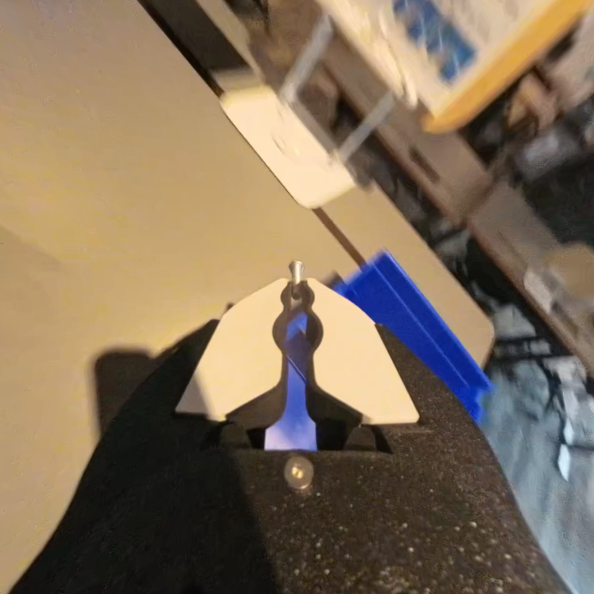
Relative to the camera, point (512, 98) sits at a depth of 272 centimeters.
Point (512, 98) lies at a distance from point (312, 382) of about 416 centimeters.
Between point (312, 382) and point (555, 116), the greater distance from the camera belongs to point (555, 116).
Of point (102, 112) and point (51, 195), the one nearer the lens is point (51, 195).
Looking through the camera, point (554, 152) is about 156 centimeters away.
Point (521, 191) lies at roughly 187 centimeters from the camera.
